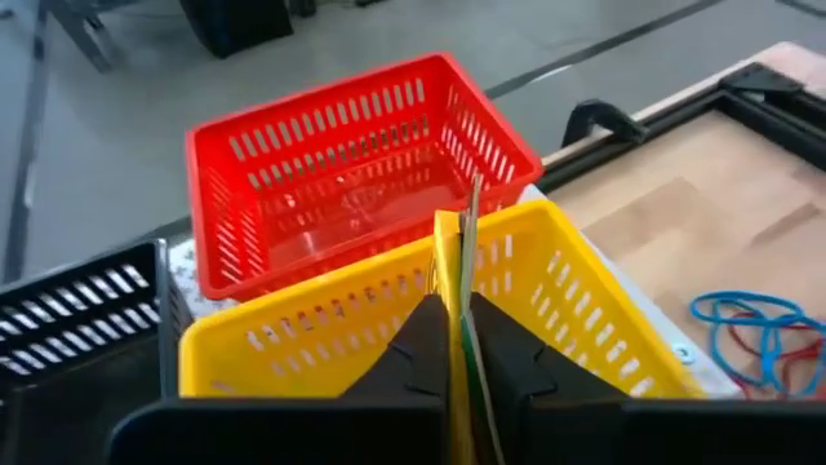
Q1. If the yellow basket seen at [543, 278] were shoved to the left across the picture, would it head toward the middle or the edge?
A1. The middle.

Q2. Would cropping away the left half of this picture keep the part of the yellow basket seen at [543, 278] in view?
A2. Yes.

